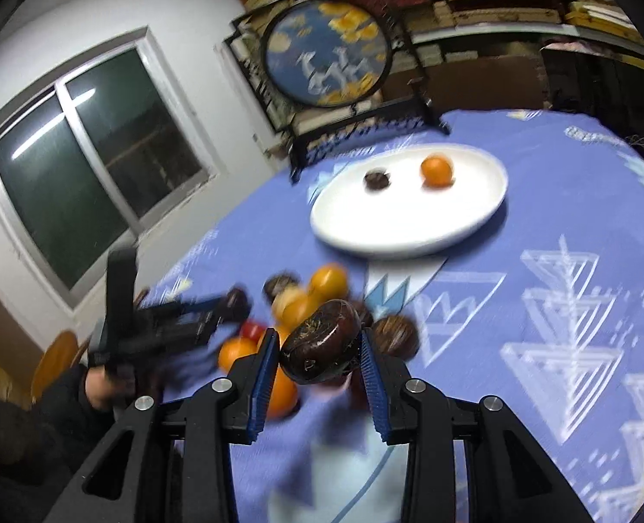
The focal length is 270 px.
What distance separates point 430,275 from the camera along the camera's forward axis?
231 millimetres

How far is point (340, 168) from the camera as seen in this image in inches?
21.70

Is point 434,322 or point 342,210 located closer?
point 434,322

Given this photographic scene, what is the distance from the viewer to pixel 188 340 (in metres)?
0.203

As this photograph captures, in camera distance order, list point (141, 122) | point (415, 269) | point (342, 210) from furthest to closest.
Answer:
point (141, 122)
point (342, 210)
point (415, 269)

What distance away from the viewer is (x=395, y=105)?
1.770ft

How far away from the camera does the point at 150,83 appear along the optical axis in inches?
39.63

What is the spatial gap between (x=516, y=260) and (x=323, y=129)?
0.538 m

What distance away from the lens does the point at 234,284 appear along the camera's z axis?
35.5 cm

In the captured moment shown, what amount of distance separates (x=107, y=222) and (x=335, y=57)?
1250 mm

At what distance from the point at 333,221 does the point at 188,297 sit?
0.820 ft

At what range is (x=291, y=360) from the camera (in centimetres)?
11.3

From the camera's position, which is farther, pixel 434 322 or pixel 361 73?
pixel 361 73

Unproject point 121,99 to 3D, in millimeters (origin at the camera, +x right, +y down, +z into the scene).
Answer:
(-1079, -890, 917)

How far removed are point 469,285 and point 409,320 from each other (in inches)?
2.78

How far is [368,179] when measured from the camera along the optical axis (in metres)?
0.382

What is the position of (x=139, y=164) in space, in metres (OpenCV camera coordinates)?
(-0.976, -0.529, 1.107)
